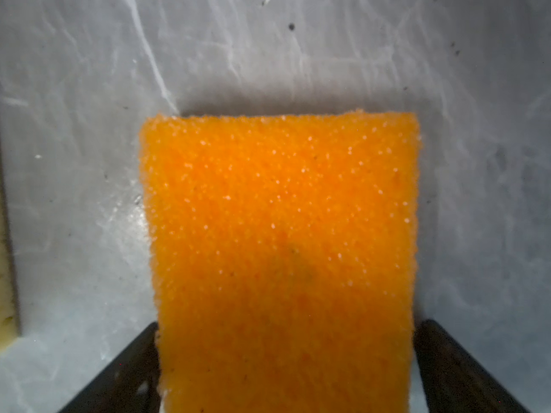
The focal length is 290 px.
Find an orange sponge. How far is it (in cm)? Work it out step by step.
Pixel: (282, 200)
Edges: (153, 275), (415, 272)
Span in the image = √((415 − 153)² + (275 − 272)²) = 262 px
True span ≈ 6.9 cm
Depth = focal length × true span / span in the image = 290 × 6.9 / 262 = 7.6 cm
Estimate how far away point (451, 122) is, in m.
0.089
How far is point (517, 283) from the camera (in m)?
0.096
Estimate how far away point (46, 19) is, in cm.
8.5
